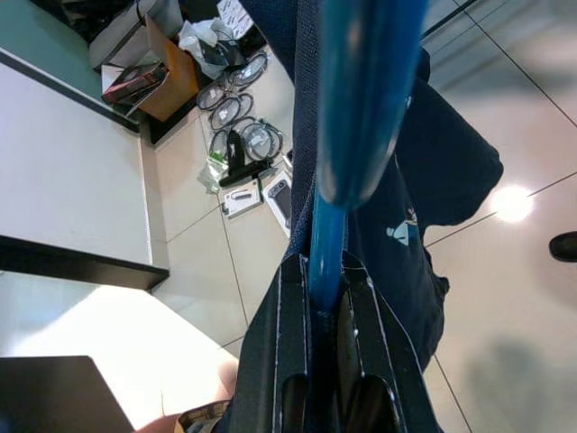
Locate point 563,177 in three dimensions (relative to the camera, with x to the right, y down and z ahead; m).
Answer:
(0.610, -0.084, 0.812)

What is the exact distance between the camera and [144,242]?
1.26 m

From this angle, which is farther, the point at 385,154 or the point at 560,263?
the point at 560,263

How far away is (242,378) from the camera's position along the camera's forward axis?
0.219ft

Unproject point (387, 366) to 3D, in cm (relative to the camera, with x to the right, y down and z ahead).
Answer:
(1.7, 2.7, 6.5)

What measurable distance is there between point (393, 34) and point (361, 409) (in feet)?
0.21

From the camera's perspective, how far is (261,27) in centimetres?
14.8

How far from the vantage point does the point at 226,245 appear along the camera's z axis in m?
1.19

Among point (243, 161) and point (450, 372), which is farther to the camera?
point (243, 161)

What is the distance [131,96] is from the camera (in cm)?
138.0

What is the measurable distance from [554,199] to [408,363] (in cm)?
93.5

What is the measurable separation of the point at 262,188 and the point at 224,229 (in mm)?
191

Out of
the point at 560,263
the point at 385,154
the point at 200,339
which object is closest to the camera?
the point at 385,154

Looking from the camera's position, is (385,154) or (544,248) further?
(544,248)

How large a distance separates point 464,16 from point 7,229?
4.553 feet

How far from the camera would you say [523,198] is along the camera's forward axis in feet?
2.75

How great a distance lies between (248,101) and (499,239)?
961 mm

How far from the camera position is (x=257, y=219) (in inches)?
45.54

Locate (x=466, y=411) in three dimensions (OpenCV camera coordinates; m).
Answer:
(0.377, 0.426, 0.778)

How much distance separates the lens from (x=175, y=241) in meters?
1.31

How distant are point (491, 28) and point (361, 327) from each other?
119.2 cm

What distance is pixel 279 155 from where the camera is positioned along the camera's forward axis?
3.923ft

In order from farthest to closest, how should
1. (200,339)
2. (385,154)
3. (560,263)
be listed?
(200,339), (560,263), (385,154)
